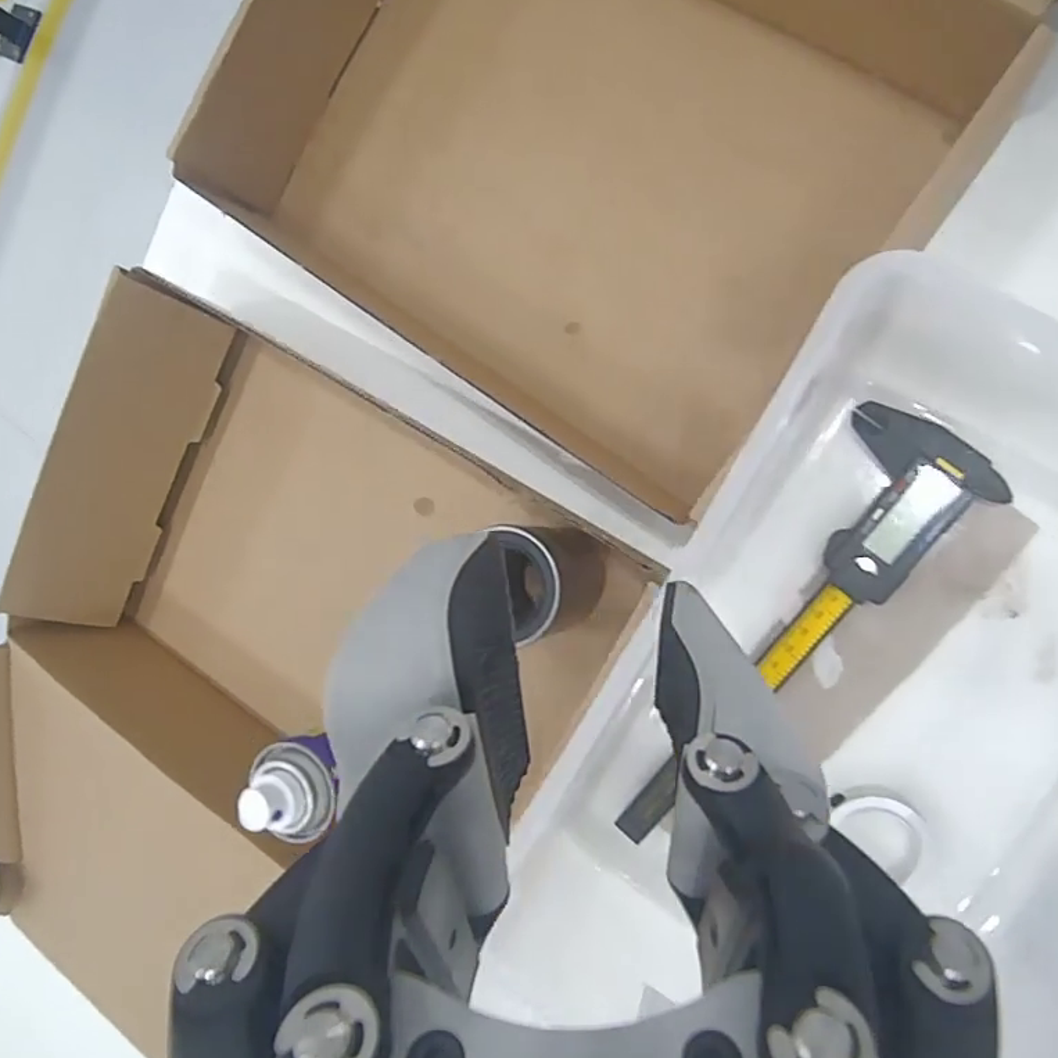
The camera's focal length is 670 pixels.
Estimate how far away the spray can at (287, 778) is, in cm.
27.3
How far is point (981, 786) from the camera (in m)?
0.29
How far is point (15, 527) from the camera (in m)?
1.57
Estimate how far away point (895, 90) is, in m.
0.28
